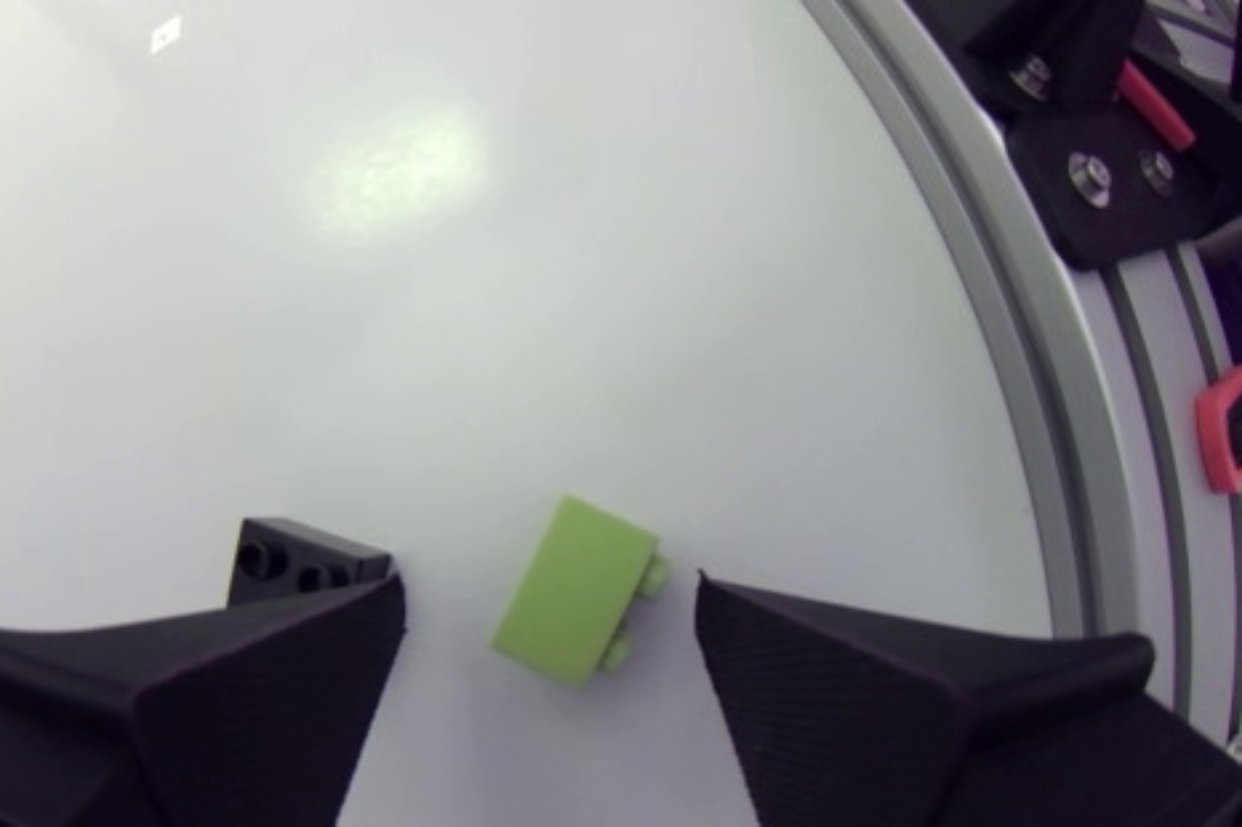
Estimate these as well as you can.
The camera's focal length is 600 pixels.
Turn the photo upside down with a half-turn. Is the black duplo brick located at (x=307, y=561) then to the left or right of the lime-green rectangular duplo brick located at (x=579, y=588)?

right

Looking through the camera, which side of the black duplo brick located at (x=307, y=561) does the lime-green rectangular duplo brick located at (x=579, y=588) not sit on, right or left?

left

